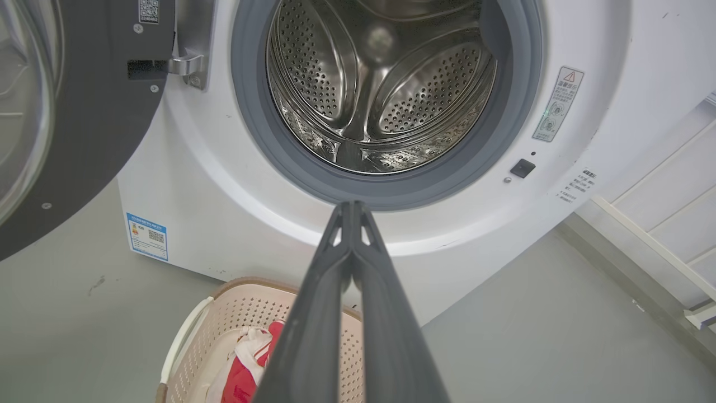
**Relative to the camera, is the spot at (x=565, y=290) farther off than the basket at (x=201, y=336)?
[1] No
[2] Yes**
[2] Yes

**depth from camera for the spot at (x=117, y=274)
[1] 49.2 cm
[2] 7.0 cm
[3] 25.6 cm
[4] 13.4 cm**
[1] 49.2 cm

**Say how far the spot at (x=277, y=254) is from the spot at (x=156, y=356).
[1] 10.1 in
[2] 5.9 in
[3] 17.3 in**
[1] 10.1 in

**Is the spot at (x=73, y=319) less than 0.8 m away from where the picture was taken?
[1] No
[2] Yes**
[2] Yes

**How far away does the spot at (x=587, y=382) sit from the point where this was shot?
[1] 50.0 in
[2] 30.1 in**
[2] 30.1 in

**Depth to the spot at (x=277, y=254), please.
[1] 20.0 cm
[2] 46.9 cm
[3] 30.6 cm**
[2] 46.9 cm

